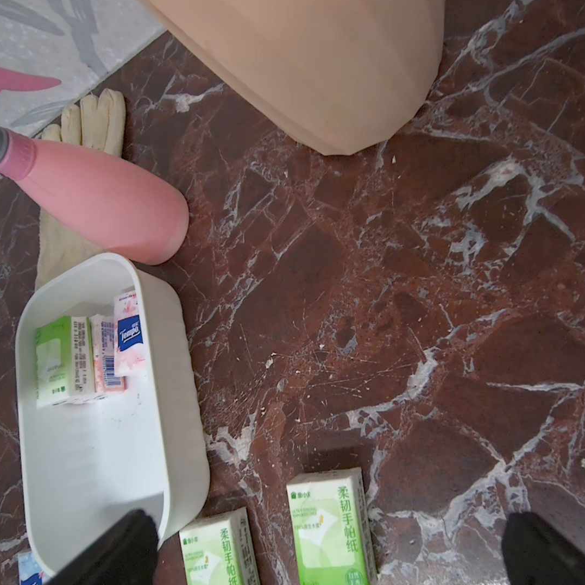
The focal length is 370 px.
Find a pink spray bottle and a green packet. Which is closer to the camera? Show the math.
Pink spray bottle: pixel (121, 208), depth ≈ 32.2 cm
Green packet: pixel (325, 496), depth ≈ 26.8 cm
Compare the depths: 26.8 < 32.2
Closer: green packet
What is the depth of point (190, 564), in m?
0.300
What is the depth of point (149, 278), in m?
0.326
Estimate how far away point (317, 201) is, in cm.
33.4
